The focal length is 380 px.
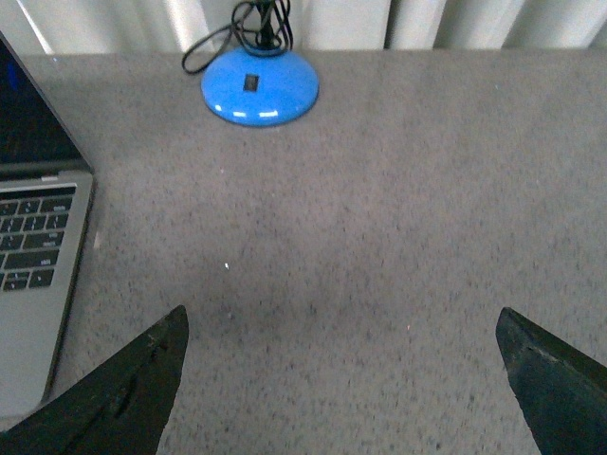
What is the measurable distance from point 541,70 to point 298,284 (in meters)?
0.45

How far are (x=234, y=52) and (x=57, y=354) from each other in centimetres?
35.9

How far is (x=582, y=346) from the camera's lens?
291 millimetres

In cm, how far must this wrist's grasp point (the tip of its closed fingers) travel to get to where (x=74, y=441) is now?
6.2

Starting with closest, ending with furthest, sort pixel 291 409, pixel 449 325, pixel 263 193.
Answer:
pixel 291 409
pixel 449 325
pixel 263 193

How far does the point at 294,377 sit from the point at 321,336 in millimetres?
37

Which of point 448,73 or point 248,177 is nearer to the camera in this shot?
point 248,177

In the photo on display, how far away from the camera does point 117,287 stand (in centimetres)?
30.5

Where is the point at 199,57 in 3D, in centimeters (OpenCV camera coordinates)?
(-13.3, -22.3, 48.0)

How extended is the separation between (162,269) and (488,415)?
27.1 centimetres

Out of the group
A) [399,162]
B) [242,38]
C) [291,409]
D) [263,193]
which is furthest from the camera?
[242,38]

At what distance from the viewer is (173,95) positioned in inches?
17.34

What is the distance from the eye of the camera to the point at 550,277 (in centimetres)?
32.4

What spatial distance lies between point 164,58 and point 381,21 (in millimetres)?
281

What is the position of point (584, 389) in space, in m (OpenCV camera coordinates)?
(0.054, 0.030, 0.072)

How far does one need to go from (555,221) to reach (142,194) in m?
0.39

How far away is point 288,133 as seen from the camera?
412 millimetres

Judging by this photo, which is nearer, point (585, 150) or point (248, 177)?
point (248, 177)

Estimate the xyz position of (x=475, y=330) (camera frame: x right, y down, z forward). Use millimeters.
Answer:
(135, 77, 295)

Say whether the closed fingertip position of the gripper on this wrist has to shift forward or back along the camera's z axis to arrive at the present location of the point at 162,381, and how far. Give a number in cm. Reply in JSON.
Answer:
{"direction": "back", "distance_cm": 1.8}

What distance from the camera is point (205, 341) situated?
0.28 m

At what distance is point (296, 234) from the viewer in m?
0.34

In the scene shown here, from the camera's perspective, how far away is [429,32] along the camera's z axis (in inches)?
19.62

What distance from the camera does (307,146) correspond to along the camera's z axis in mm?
402

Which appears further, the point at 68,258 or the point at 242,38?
the point at 242,38

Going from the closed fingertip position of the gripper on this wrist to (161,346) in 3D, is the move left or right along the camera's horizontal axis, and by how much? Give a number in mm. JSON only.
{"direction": "left", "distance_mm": 39}

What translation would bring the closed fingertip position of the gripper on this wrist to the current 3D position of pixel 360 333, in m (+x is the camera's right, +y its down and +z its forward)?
(0.036, 0.055, 0.190)
